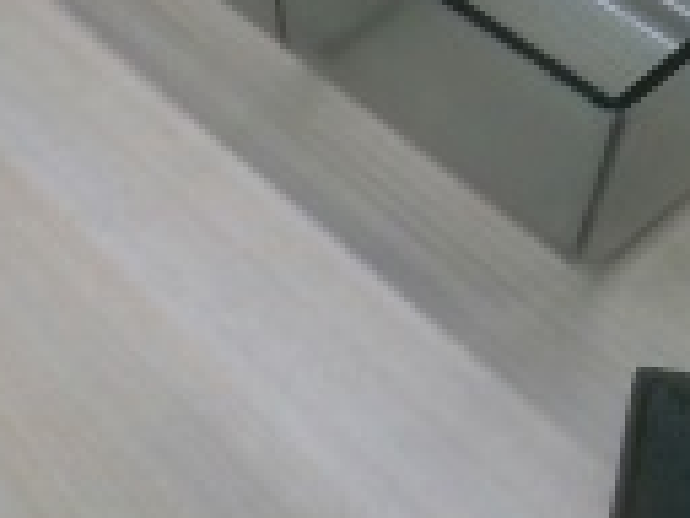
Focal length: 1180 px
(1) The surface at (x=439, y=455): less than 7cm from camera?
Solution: No.
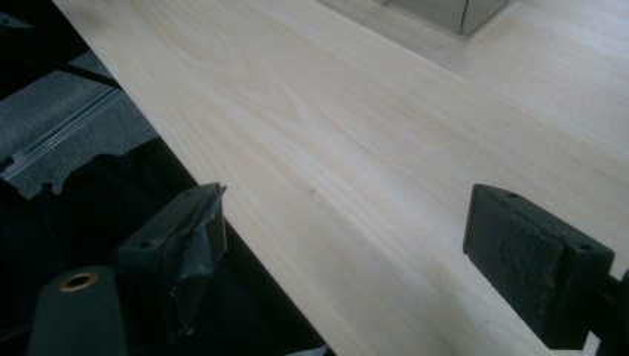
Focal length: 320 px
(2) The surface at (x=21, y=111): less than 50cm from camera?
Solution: No.
